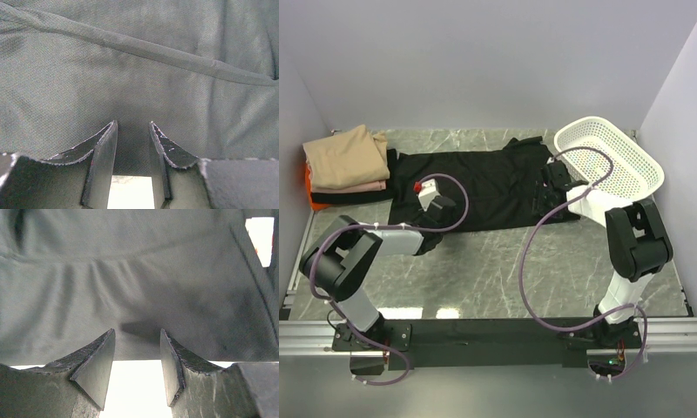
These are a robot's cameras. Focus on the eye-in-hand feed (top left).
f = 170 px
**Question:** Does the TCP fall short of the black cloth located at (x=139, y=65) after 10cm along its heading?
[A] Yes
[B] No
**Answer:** B

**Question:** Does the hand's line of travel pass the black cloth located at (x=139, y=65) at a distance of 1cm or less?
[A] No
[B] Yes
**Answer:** A

